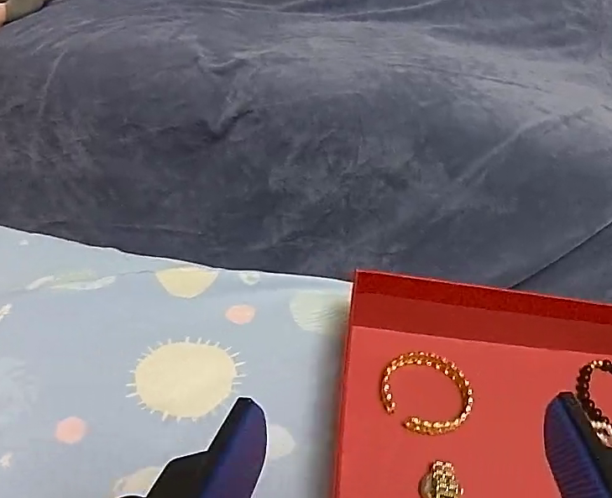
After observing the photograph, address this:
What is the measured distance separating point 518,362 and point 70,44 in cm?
81.7

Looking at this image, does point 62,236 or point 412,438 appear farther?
point 62,236

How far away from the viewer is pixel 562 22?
36.73 inches

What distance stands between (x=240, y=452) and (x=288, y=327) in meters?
0.244

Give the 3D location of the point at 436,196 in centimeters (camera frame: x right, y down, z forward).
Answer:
(18.9, -7.7, 74.4)

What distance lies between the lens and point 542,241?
73.9 cm

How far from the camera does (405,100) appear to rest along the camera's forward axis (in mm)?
725

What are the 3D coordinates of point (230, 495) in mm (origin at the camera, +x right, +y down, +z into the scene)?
(-16, 46, 91)

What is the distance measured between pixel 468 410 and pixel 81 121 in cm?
73.9

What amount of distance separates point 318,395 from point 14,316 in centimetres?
21.6

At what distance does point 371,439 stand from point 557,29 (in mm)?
994

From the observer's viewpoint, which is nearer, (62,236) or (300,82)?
(300,82)

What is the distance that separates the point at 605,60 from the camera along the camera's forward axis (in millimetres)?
922

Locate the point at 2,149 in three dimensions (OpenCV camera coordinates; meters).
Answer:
(-0.555, -0.179, 0.811)

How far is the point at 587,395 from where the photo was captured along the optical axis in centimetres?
30.2

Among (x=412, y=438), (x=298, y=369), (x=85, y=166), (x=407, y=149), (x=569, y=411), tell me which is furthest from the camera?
(x=85, y=166)

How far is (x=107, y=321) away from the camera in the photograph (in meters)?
0.327

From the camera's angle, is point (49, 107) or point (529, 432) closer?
point (529, 432)

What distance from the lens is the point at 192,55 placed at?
0.759 m

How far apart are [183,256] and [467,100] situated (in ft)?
1.692

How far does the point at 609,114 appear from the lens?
0.761m

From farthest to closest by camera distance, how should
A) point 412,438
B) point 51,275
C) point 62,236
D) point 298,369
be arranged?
point 62,236
point 51,275
point 298,369
point 412,438

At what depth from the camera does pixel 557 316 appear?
1.056ft
